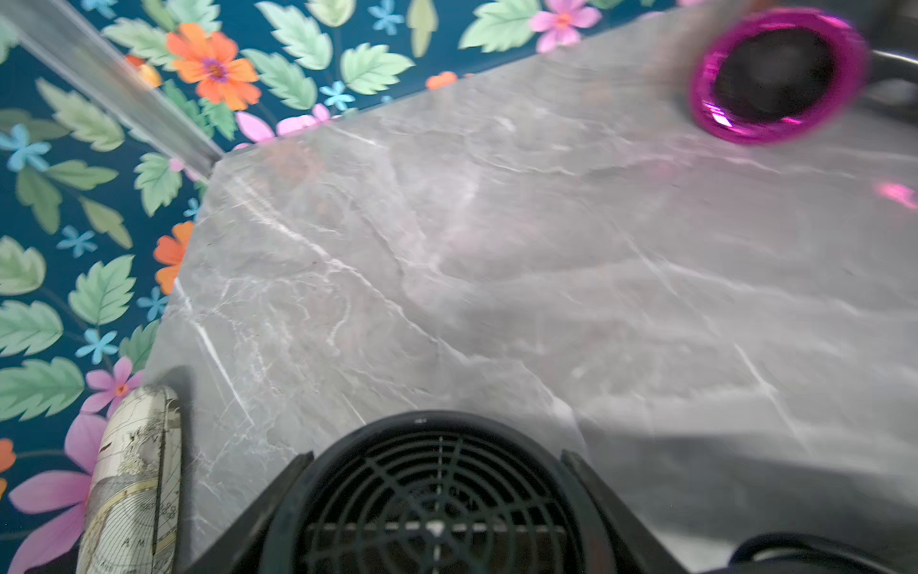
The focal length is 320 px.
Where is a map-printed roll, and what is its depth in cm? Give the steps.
Position in the image: (134, 477)
Opposite edges: (93, 475), (179, 489)
Span in pixels = sqrt((179 - 93)^2 + (489 - 475)^2) = 87 px
True span: about 6.0 cm
Distance from the camera = focal length * true span / span in pixels = 320 * 6.0 / 87 = 22.1 cm
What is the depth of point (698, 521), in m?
0.154
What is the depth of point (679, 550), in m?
0.152
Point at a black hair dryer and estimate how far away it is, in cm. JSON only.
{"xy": [437, 506], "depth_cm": 7.1}
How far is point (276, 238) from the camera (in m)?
0.329
